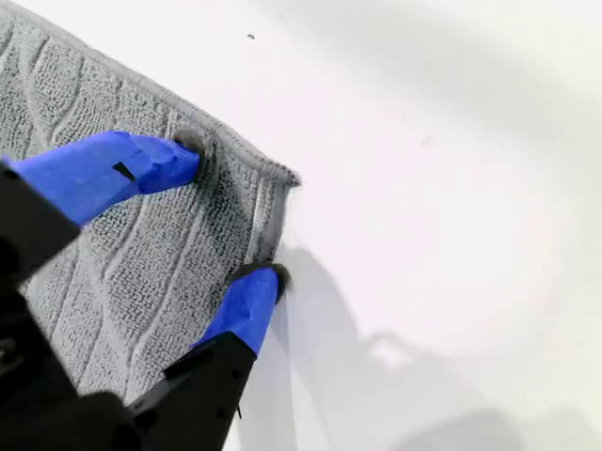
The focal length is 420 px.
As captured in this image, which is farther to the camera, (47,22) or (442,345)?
(47,22)

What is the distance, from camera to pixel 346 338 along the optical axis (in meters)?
0.138

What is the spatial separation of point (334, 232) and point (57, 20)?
143 mm

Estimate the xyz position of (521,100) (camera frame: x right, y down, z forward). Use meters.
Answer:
(0.054, -0.031, 0.107)

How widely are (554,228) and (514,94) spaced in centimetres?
3.6

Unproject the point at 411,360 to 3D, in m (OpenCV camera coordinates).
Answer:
(0.033, 0.041, 0.130)

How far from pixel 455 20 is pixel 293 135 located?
0.055 m

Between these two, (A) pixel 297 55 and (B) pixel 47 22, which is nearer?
(A) pixel 297 55

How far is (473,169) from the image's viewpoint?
11.5cm

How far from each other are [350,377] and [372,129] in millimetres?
79

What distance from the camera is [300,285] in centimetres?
14.2

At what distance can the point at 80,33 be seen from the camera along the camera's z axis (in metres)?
0.167

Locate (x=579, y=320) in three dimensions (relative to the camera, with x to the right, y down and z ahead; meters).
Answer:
(0.071, 0.025, 0.110)

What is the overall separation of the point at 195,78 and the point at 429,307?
0.107 meters

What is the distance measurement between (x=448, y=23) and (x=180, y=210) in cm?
10.8

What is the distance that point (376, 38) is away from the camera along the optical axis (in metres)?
0.118

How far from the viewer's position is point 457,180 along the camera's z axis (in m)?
0.117

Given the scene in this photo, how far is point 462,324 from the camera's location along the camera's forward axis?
0.122 m

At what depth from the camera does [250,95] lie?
138mm

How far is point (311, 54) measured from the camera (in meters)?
0.127

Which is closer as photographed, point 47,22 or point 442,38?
point 442,38
